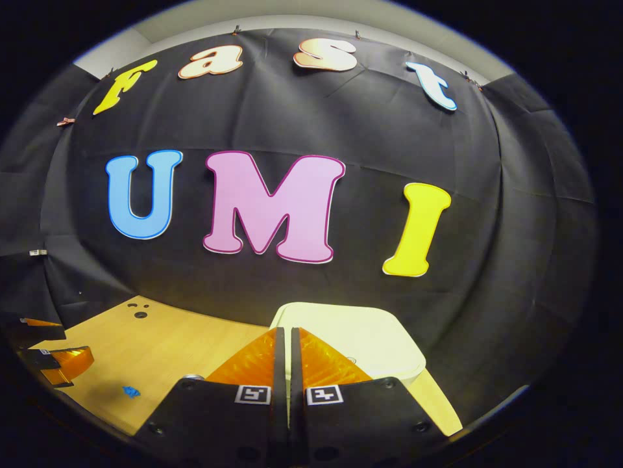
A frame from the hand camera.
The nearer to the camera, of the surface at 263,317 and the surface at 234,210, is the surface at 234,210.
The distance from the camera to the desktop @ 170,344 is 444 mm.
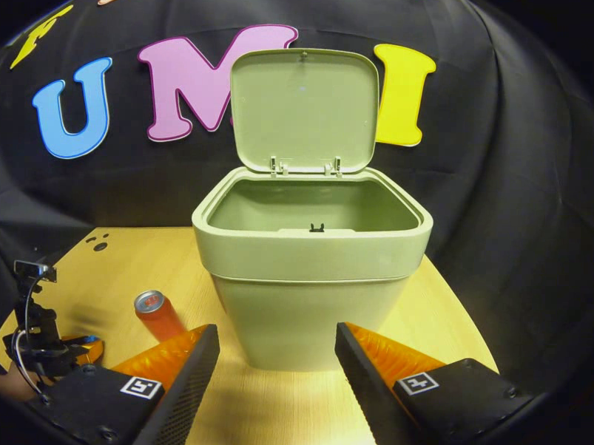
The nearer to the camera, of the surface at 373,350 and the surface at 464,276, is the surface at 373,350.
The distance from the camera to the bin @ 310,273 is 167 mm.
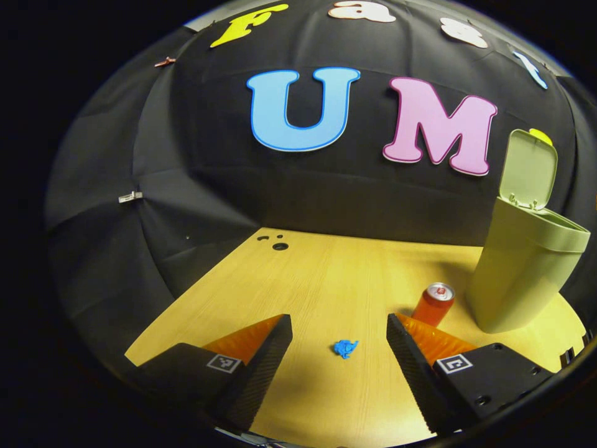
The nearer to the camera, of the small blue crumpled paper @ 345,348 and the table @ 324,280, is the small blue crumpled paper.
The distance from the camera to the orange pop can @ 434,303 is 241 mm.
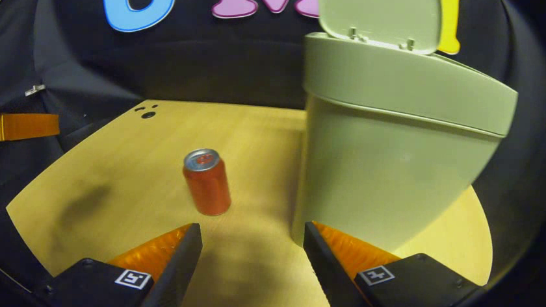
The nearer to the camera, of the wooden desktop @ 125,191 and the red pop can @ 207,182, is the red pop can.
The distance from the camera to the pale green bin @ 385,159 is 140 mm.
